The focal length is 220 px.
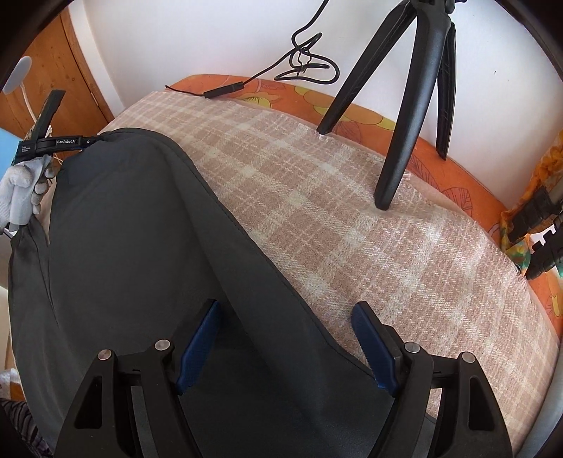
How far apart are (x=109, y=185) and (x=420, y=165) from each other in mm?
322

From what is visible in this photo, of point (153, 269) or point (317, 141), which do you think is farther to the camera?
point (317, 141)

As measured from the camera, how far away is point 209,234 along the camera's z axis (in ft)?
0.426

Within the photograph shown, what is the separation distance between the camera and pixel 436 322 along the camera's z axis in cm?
10.9

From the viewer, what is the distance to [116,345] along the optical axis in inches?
4.01

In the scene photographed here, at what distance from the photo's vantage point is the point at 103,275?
0.126m

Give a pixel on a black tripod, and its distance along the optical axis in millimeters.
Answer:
(397, 141), 116 millimeters

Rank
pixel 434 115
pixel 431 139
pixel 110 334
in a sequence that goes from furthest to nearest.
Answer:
pixel 431 139, pixel 434 115, pixel 110 334

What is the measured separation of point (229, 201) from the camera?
0.153 metres

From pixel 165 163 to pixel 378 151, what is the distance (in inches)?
7.82

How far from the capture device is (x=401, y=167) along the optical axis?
12.5 centimetres

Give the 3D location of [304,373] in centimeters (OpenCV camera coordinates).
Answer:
(1.0, 6.5, 9.4)

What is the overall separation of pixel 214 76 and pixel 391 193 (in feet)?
1.343

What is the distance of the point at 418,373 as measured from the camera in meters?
0.053

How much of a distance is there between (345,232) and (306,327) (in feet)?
0.219

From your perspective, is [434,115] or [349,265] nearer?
[349,265]

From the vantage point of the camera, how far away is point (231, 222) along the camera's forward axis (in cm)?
13.5

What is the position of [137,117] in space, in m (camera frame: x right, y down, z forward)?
(-0.250, -0.216, 0.258)
